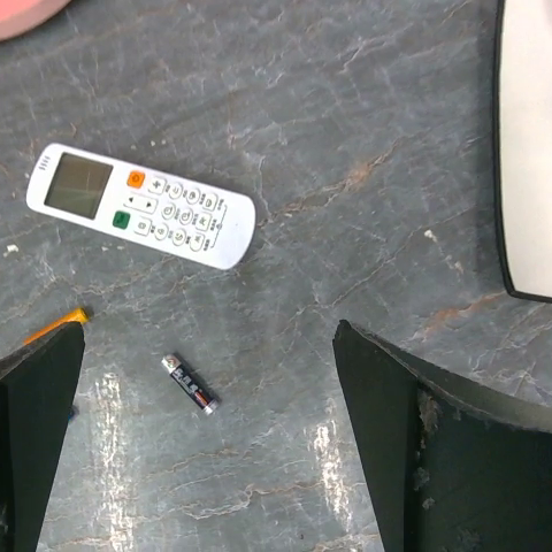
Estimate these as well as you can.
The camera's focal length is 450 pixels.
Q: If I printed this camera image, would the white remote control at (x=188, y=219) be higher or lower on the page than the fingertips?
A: Higher
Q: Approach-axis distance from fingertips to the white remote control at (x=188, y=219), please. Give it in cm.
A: Approx. 11.4 cm
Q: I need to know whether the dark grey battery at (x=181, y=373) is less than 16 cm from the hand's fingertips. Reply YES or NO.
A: YES
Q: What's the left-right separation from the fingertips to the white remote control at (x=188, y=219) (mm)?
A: Left: 11 mm
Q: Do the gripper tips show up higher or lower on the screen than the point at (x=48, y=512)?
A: Higher
